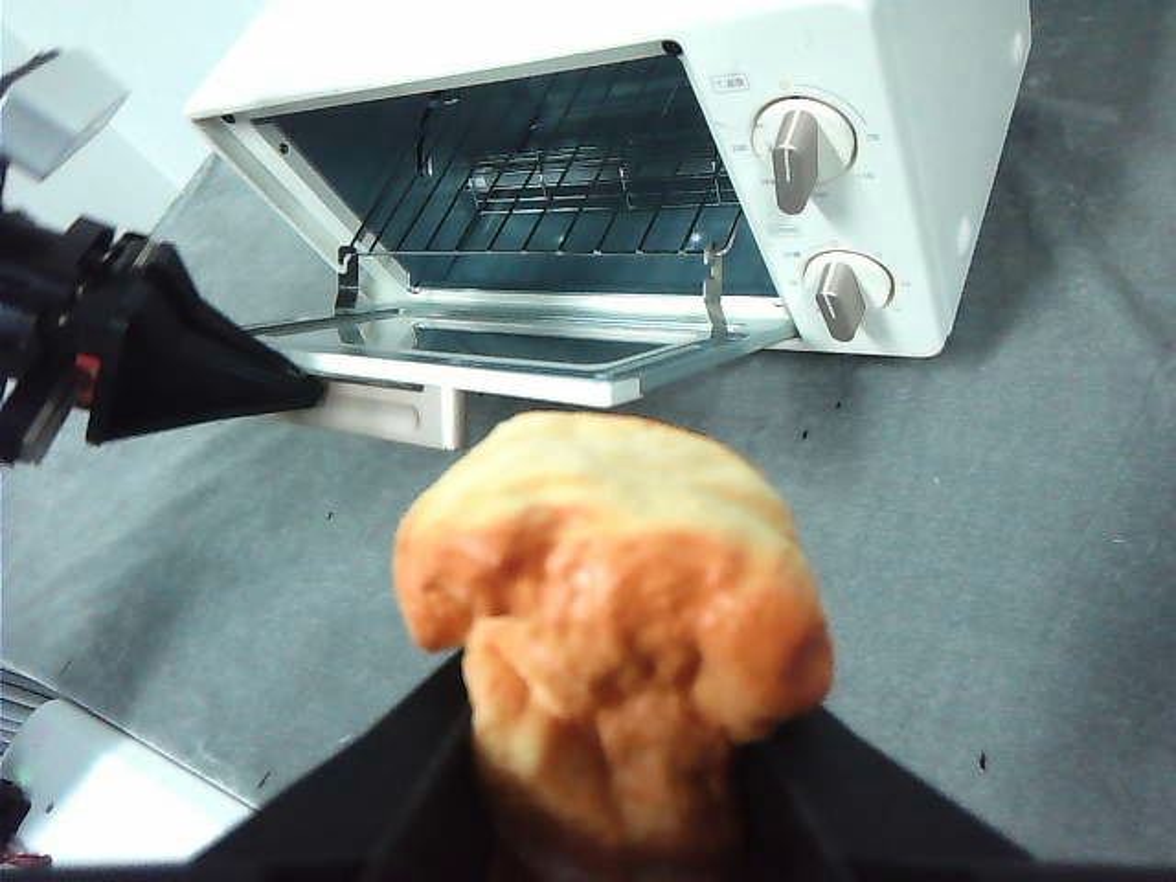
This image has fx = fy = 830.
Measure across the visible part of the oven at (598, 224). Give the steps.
Real size ≈ 37.3 cm
Edge pixels: (293, 224), (982, 224)
Size in pixels = 982 − 293 = 689 px
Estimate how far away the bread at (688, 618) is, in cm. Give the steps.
Real size ≈ 3.7 cm
Edge pixels: (471, 702), (812, 571)
Size in pixels = √((812 − 471)² + (702 − 571)²) = 365 px
Depth = focal length × real size / size in pixels = 830 × 3.7 / 365 = 8.4 cm
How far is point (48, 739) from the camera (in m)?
0.521
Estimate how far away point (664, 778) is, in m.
0.079
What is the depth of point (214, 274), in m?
0.768
